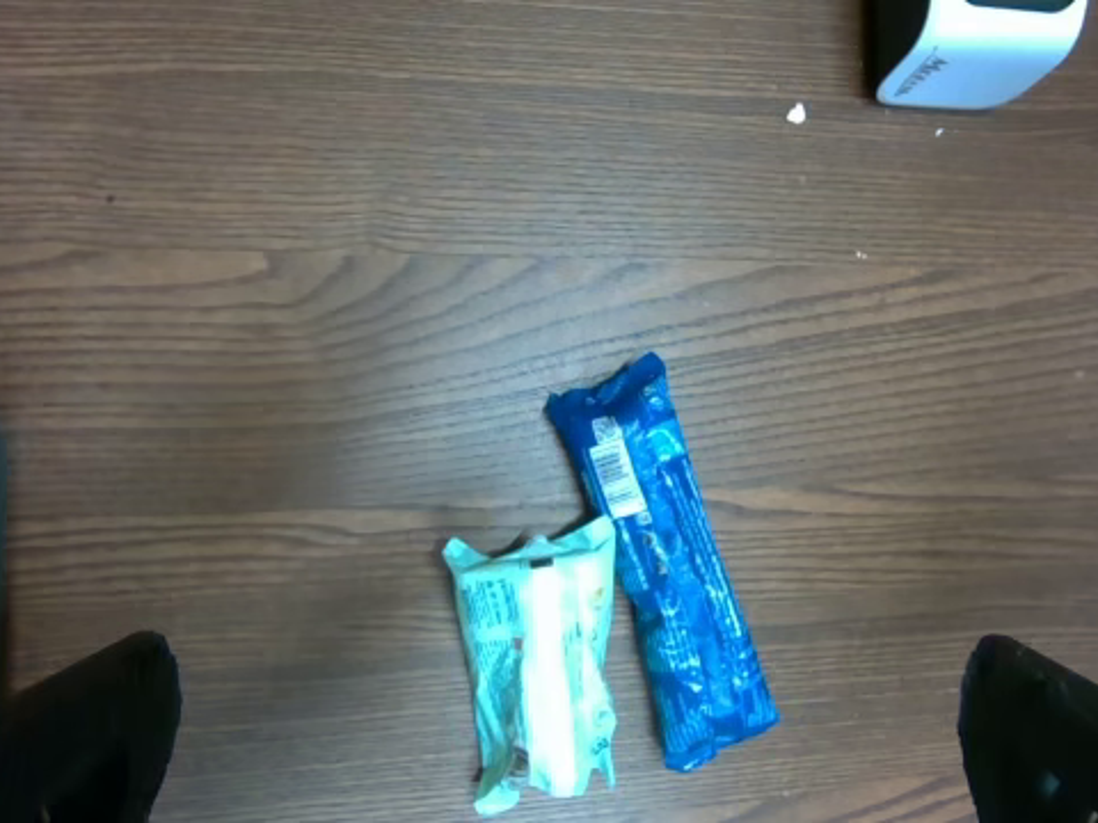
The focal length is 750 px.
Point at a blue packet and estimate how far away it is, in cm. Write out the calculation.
Position in the image: (614, 419)
Endpoints: (604, 386), (727, 745)
Span in pixels = √((727 - 604)² + (745 - 386)²) = 379 px
Real span ≈ 18.4 cm
Distance = focal length · real span / span in pixels = 750 · 18.4 / 379 = 36.4 cm
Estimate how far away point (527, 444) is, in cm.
37.0
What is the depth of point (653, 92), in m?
0.391
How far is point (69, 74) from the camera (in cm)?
33.7
